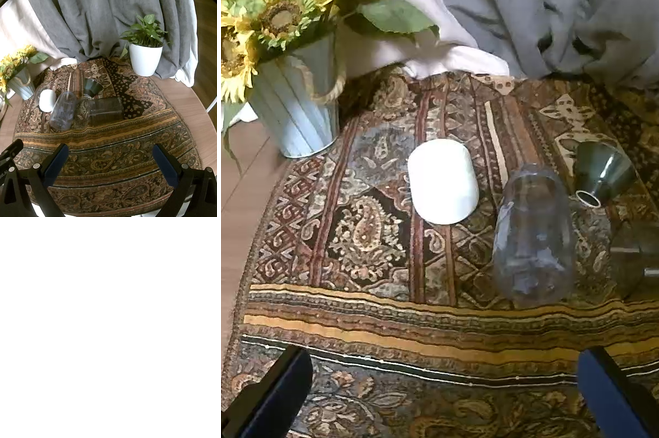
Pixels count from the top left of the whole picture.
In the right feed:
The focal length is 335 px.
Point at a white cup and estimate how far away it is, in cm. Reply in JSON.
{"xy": [443, 182], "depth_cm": 30.5}
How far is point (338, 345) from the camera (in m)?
0.274
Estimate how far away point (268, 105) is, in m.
0.345
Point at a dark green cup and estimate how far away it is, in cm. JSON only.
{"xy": [603, 174], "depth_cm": 32.0}
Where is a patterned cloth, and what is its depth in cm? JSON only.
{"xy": [448, 354], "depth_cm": 26.6}
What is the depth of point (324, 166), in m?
0.417
